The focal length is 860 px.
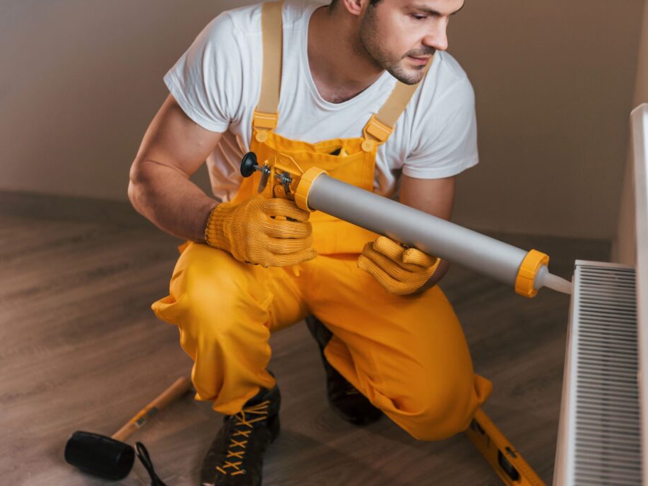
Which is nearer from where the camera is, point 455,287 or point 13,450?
point 13,450

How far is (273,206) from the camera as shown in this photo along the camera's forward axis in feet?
4.40

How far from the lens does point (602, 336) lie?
932 millimetres

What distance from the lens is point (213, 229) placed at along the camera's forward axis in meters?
1.46

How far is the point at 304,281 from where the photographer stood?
1593 mm

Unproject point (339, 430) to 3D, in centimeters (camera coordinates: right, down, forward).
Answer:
(3, 38, 174)

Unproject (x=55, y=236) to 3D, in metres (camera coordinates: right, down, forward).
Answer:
(-0.77, -0.02, 2.48)

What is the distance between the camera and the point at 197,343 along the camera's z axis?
1465 millimetres

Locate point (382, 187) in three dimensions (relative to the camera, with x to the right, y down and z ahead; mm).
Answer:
(113, -107, 1651)

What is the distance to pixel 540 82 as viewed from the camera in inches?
81.4

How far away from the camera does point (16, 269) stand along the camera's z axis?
2322 millimetres

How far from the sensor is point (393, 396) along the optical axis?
1.52 meters

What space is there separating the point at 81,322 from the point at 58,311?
86 millimetres

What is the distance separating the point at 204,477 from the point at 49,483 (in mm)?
300

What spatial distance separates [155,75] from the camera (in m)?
2.31

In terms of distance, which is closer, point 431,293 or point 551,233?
point 431,293

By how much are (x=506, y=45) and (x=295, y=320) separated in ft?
2.89

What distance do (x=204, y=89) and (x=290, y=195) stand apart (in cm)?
31

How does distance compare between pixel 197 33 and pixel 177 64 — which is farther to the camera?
pixel 197 33

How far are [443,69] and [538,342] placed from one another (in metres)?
0.75

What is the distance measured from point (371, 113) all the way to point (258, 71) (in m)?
0.22
